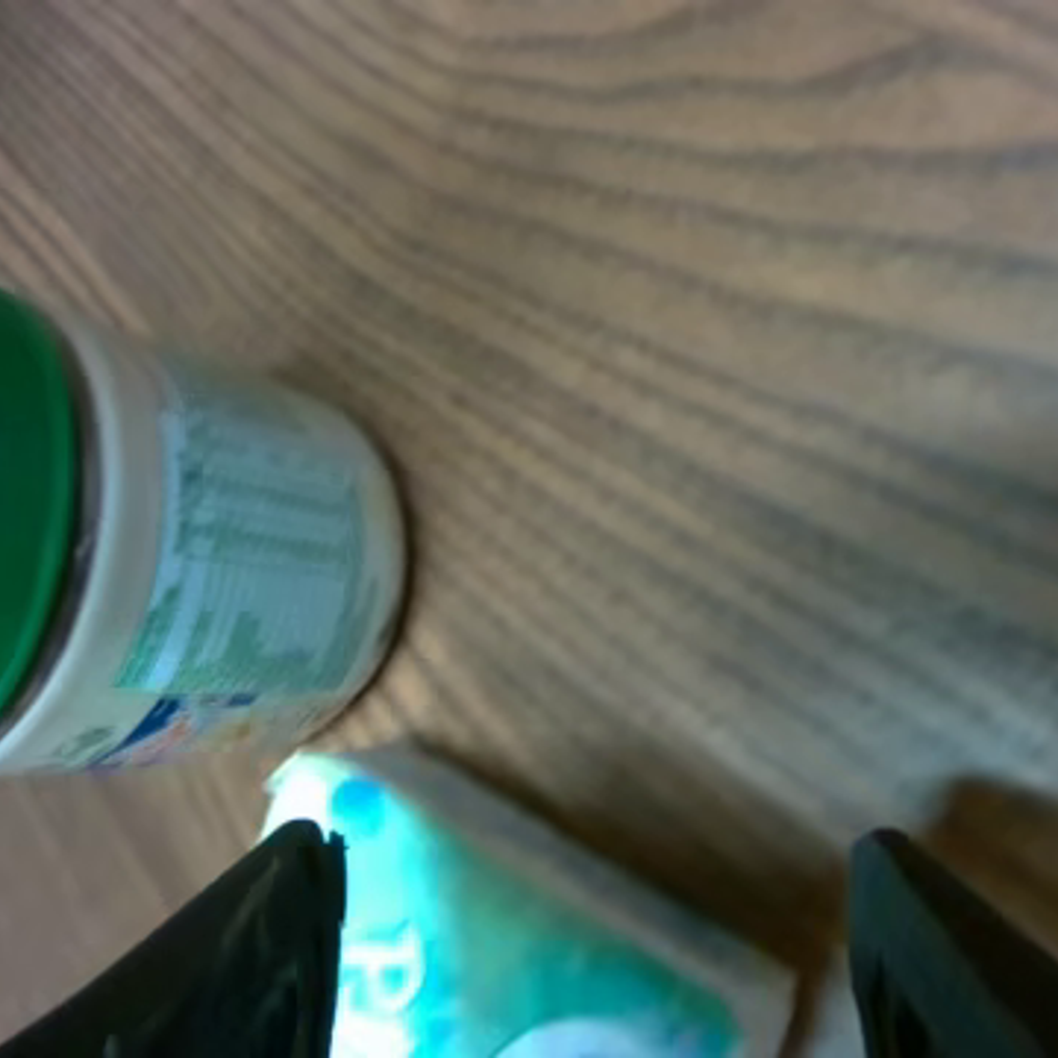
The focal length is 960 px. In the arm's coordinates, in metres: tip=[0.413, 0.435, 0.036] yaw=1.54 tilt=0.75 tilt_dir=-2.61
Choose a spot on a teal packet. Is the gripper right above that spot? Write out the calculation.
Teal packet: at (518, 956)
Where the gripper would land: (747, 830)
Error right in the image ≈ -0.018 m
Error up in the image ≈ -0.012 m
Image right, in the arm's axes = (cos(yaw), sin(yaw)) = (cos(1.54), sin(1.54)) = (0.031, 1.000)
Image up, in the arm's axes = (-sin(yaw), cos(yaw)) = (-1.000, 0.031)
Move = error right × image right + error up × image up = -0.018 × (0.031, 1.000) + (-0.012) × (-1.000, 0.031) = (0.011, -0.018) m
Target = tip + move = (0.413, 0.435) + (0.011, -0.018) = (0.424, 0.417) m
Distance to move = √(0.011² + (-0.018)²) = 0.021 m
Lined up (within 0.02 m)? 0.021 ≥ 0.02, so no
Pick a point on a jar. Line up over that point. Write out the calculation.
Jar: at (48, 530)
Where the gripper would land: (747, 830)
Error right in the image ≈ -0.061 m
Error up in the image ≈ 0.036 m
Image right, in the arm's axes = (cos(yaw), sin(yaw)) = (cos(1.54), sin(1.54)) = (0.031, 1.000)
Image up, in the arm's axes = (-sin(yaw), cos(yaw)) = (-1.000, 0.031)
Move = error right × image right + error up × image up = -0.061 × (0.031, 1.000) + 0.036 × (-1.000, 0.031) = (-0.038, -0.060) m
Target = tip + move = (0.413, 0.435) + (-0.038, -0.060) = (0.375, 0.375) m
Distance to move = √((-0.038)² + (-0.060)²) = 0.071 m
Lined up to begin with (within 0.02 m)? 0.071 ≥ 0.02, so no
